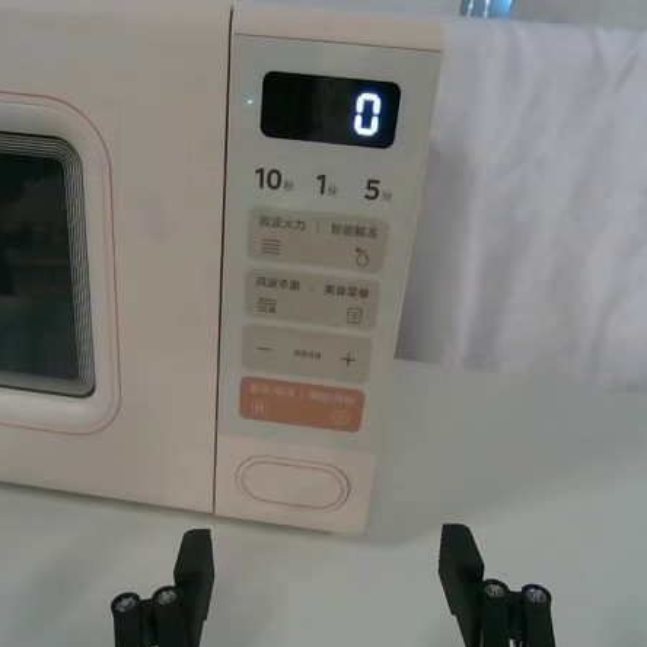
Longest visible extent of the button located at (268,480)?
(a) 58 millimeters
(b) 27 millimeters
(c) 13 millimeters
a
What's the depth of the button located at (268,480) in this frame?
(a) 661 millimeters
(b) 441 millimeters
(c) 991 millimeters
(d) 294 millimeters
d
